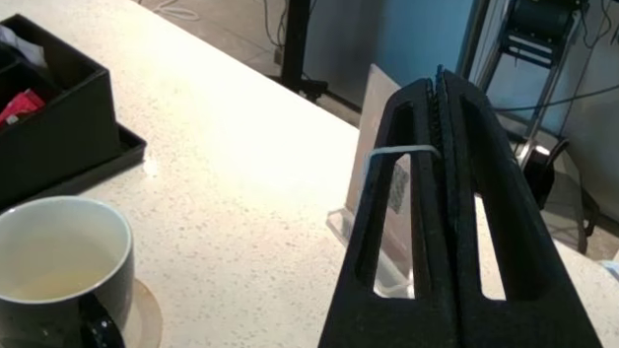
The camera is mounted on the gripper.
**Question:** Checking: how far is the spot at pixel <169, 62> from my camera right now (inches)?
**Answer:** Somewhere near 30.6 in.

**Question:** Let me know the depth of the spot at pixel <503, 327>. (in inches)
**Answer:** 3.0 in from the camera.

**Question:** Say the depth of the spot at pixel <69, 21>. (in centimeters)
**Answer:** Somewhere near 83.3 cm.

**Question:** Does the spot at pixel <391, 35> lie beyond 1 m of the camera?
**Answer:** yes

